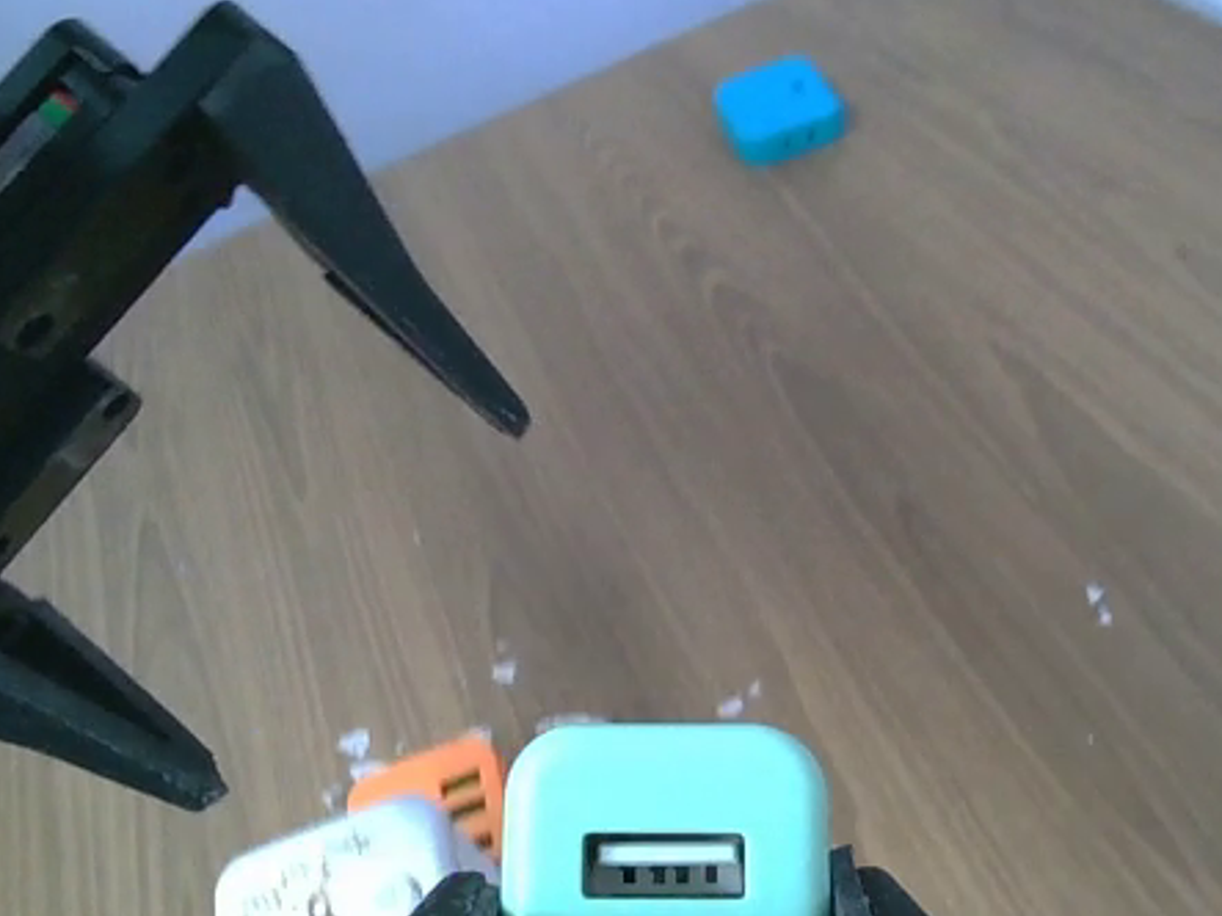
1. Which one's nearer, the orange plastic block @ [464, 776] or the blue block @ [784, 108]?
orange plastic block
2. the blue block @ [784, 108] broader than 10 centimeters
Nope.
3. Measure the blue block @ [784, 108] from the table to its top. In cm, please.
1.8
